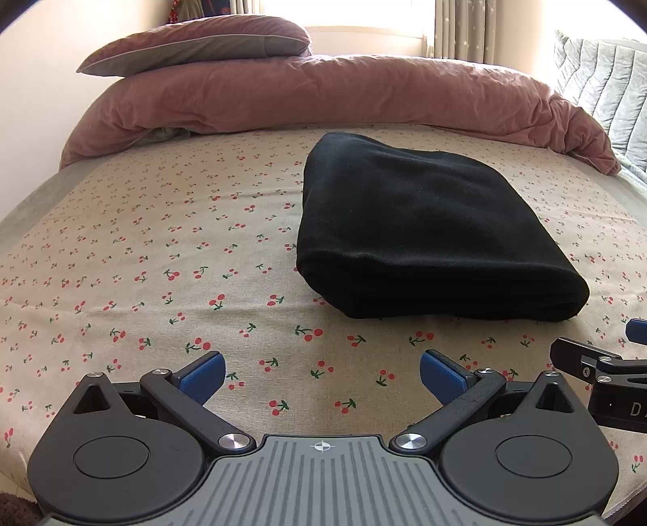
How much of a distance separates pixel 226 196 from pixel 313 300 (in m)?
0.219

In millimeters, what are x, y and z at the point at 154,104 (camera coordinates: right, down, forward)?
(-388, -400, 524)

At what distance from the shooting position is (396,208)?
0.699 feet

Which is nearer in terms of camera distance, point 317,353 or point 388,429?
point 388,429

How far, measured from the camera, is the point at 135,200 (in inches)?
14.91

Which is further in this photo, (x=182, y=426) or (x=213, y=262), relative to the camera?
(x=213, y=262)

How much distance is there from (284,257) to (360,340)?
0.345 feet

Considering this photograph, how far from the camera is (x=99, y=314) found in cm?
21.4

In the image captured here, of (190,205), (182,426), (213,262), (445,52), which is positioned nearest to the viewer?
(182,426)

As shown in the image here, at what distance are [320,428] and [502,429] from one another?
0.385ft

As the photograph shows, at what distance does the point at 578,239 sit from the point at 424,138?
398 mm

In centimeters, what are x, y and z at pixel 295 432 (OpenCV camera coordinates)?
(-1.6, 8.5, 15.2)

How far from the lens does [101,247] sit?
0.288 meters

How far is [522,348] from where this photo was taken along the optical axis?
0.588 ft

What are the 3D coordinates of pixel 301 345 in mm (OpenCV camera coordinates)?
(-15, 43, 195)

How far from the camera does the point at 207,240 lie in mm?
288

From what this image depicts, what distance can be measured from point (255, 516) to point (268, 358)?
0.151 metres

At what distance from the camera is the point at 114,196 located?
397 mm

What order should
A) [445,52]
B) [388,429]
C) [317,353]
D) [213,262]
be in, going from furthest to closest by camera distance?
[445,52], [213,262], [317,353], [388,429]

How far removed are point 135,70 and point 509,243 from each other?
37.34 inches

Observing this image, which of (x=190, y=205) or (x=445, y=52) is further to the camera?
(x=445, y=52)

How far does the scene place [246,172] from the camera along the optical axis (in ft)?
1.389

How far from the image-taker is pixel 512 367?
0.558 ft
